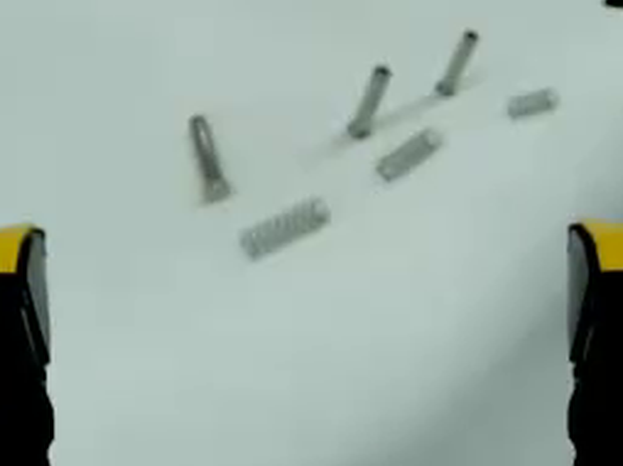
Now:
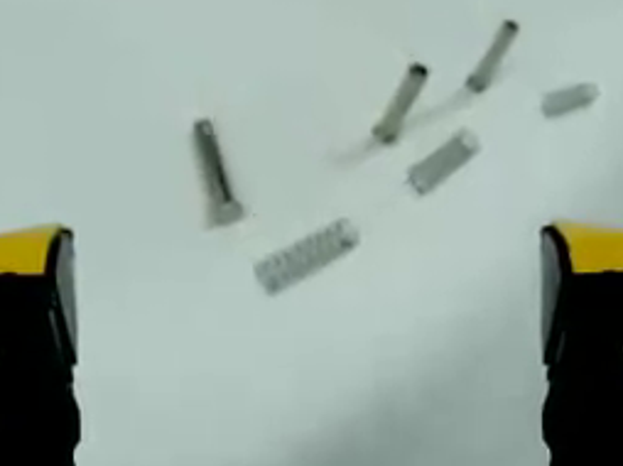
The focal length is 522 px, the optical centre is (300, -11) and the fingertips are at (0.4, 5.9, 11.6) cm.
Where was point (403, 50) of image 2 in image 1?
[372, 57]
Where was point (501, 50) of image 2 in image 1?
[464, 58]
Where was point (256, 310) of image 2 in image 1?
[238, 275]
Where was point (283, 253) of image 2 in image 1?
[263, 226]
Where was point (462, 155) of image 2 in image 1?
[427, 149]
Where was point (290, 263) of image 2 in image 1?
[270, 234]
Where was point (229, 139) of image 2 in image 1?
[220, 132]
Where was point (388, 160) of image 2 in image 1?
[360, 152]
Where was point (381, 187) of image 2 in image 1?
[352, 174]
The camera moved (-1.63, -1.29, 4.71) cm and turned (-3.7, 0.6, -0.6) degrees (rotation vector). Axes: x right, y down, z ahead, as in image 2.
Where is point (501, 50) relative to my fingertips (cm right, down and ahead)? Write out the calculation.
Same point in image 1: (464, 58)
Lens distortion: too large to triangulate
Depth: about 32.5 cm
Right of the camera: about 13.3 cm
Down from the camera: about 4.0 cm
Offset = (right, down, depth) - fingertips = (13.3, 4.0, 32.5) - (0.4, 5.9, 11.6) = (12.9, -1.9, 20.9) cm
Would closing now pinch that exact spot? no
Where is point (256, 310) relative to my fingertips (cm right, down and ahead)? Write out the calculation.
Same point in image 1: (238, 275)
Lens distortion: too large to triangulate
Depth: about 20.5 cm
Right of the camera: about -2.0 cm
Down from the camera: about 14.6 cm
Offset = (right, down, depth) - fingertips = (-2.0, 14.6, 20.5) - (0.4, 5.9, 11.6) = (-2.4, 8.7, 8.9) cm
Would closing now pinch that exact spot? no
